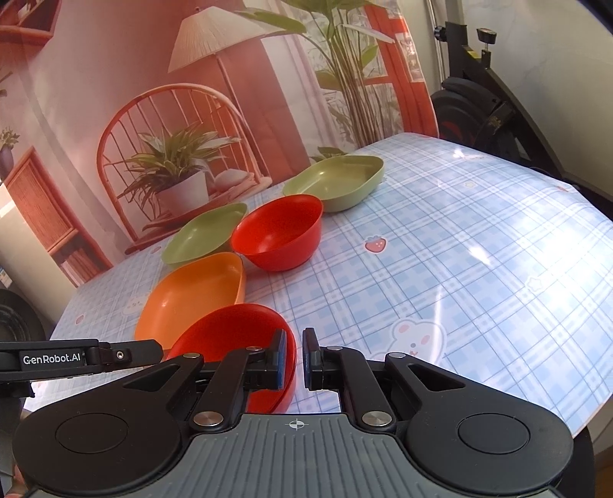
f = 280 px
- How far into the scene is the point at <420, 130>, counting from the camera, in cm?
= 67.9
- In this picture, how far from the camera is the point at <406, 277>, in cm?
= 26.3
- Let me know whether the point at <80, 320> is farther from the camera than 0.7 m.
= No
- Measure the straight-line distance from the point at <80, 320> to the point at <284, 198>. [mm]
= 472
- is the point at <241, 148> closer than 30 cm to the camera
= No
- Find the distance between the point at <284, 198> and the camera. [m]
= 0.369
